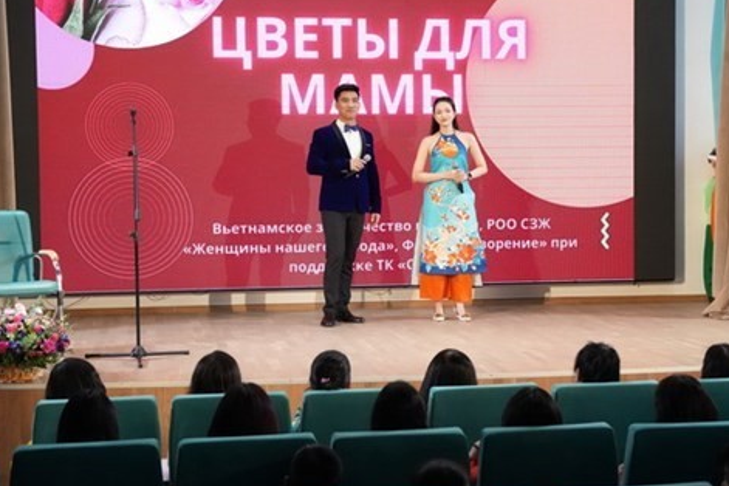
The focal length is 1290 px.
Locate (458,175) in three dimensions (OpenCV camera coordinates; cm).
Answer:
(59, -42, 806)

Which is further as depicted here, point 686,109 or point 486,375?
point 686,109

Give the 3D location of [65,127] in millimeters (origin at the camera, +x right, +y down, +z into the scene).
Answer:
(-1986, -767, 8611)

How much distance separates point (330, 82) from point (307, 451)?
19.8 feet

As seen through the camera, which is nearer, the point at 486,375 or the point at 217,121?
the point at 486,375

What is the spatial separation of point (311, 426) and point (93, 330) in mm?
4097

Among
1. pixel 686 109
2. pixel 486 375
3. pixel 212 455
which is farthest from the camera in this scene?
pixel 686 109

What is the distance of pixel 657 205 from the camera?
9.36 m

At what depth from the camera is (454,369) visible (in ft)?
14.9

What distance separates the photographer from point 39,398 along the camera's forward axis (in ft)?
19.0

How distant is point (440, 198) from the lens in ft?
26.8

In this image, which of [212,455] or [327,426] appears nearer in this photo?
[212,455]

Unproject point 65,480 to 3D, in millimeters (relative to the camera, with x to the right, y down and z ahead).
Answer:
(-765, 608, 3332)

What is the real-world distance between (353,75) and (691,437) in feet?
19.1

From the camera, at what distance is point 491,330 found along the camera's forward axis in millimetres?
7860

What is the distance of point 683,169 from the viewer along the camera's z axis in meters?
9.53

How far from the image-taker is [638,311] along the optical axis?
29.3ft

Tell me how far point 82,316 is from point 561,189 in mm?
3460

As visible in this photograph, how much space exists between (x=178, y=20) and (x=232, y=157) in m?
0.98

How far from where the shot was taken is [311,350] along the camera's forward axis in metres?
7.01

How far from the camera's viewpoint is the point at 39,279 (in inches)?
321

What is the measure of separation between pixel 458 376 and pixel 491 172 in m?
4.74

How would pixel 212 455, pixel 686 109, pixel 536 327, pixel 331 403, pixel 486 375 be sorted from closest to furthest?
pixel 212 455
pixel 331 403
pixel 486 375
pixel 536 327
pixel 686 109
